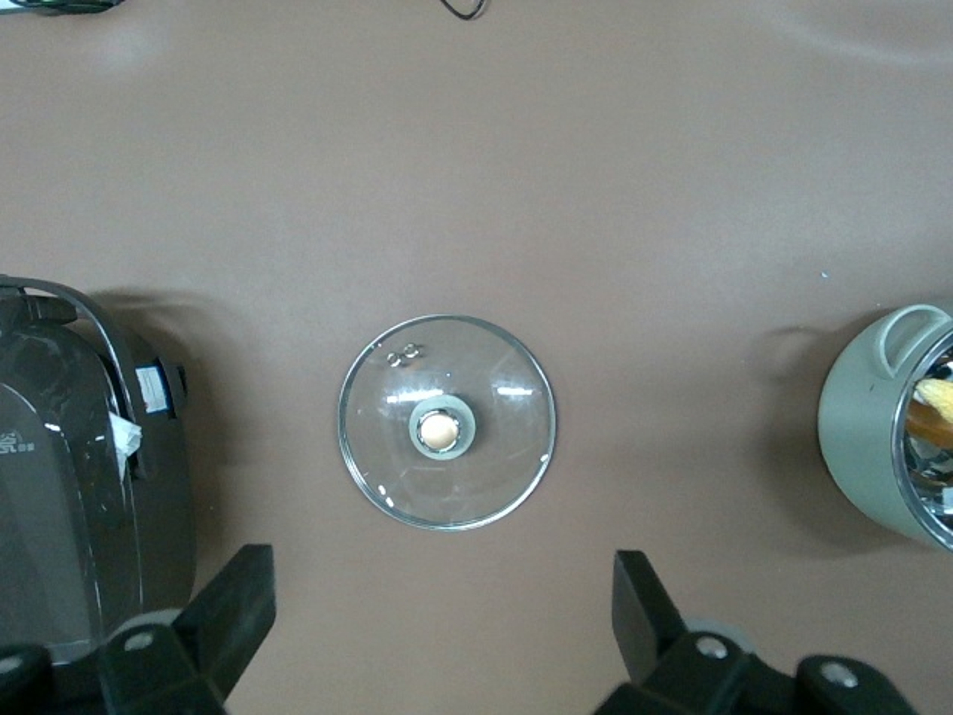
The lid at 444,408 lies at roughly 61 centimetres from the camera.
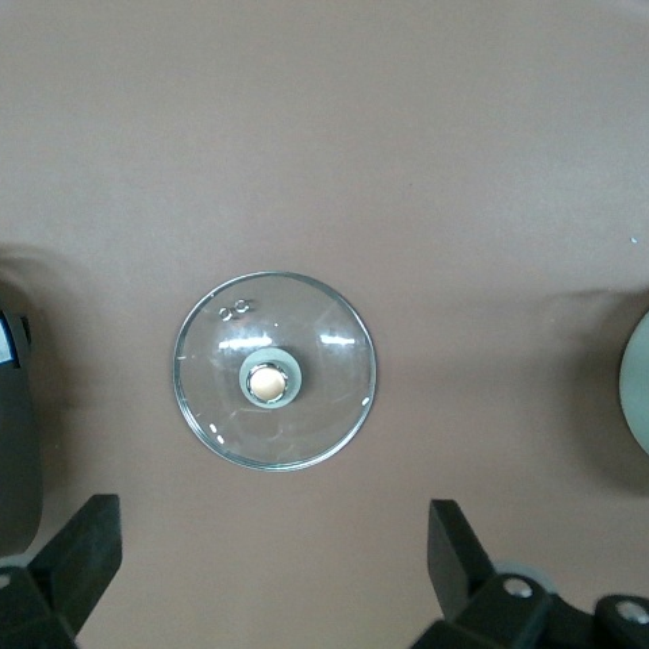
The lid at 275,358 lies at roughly 59 centimetres from the camera.
